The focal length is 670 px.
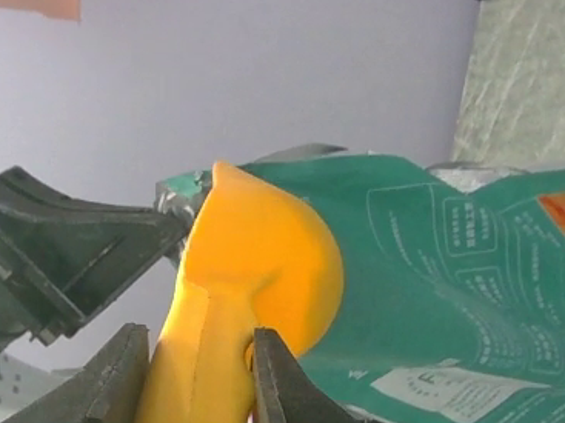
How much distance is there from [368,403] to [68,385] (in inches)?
10.25

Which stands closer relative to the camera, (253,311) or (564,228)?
(253,311)

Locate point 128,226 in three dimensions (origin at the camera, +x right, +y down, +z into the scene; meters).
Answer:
(-0.088, 0.009, 0.373)

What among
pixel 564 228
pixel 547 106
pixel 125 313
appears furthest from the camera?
pixel 125 313

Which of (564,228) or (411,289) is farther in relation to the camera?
(564,228)

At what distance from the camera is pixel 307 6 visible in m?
0.80

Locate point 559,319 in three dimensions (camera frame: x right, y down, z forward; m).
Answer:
(0.142, 0.056, 0.354)

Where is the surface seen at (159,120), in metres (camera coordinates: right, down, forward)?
(-0.151, -0.110, 0.809)

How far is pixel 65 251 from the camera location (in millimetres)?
377

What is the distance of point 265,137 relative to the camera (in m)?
0.84

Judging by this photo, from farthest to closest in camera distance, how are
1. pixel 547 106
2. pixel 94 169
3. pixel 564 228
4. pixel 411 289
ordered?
pixel 94 169, pixel 547 106, pixel 564 228, pixel 411 289

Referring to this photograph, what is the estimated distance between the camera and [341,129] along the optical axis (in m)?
0.85

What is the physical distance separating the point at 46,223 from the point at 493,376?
0.825ft

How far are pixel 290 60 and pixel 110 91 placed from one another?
0.22 meters

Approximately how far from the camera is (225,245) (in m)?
0.17

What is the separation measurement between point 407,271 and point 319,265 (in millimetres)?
140

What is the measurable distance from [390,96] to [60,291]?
571 millimetres

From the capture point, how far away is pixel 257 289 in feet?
0.53

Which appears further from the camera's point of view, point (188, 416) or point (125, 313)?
point (125, 313)

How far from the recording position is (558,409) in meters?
0.37

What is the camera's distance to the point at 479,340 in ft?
1.06

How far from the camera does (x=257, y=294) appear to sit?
0.16 meters

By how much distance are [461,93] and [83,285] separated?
2.010ft
